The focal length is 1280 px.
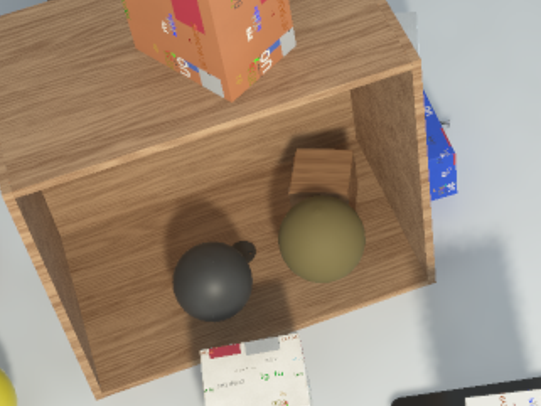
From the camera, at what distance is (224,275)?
103.9 cm

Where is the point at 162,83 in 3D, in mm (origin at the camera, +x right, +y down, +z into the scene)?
(-76, -85, 906)

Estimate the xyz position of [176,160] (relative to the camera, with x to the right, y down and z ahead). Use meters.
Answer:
(-0.084, -0.038, 1.144)

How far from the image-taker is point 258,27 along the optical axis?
0.87m

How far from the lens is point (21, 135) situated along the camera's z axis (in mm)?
892

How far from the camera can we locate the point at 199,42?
2.815ft

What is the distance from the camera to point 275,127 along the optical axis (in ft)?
3.78

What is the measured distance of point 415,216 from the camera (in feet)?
3.43

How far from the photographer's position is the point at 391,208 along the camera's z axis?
113.4 cm

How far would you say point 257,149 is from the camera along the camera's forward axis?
1165mm

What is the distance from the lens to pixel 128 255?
1143mm
